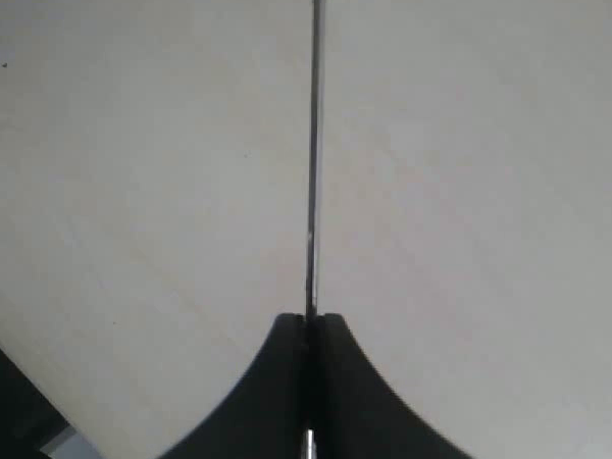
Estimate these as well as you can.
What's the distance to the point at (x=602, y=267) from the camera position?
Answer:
roughly 26.9 centimeters
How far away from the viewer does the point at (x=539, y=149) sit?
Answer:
roughly 26.6 centimeters
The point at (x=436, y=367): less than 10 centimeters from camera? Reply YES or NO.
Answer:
NO
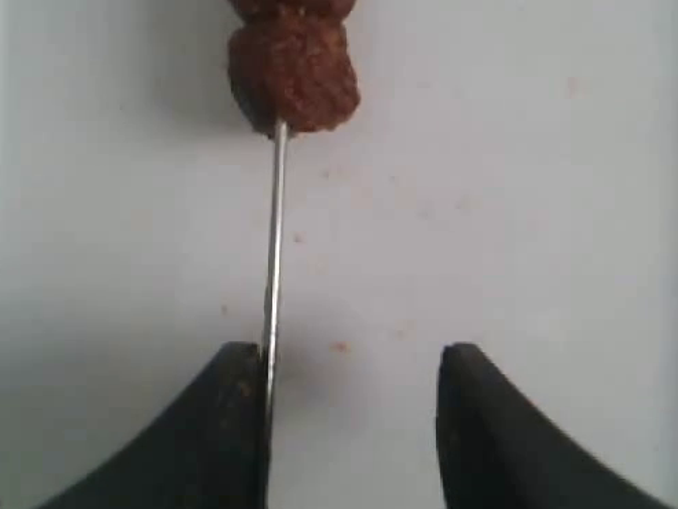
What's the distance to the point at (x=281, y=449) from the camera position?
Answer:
roughly 15.5 centimeters
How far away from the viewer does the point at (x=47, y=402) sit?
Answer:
roughly 16.9 centimeters
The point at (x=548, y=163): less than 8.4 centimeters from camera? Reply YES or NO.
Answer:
NO
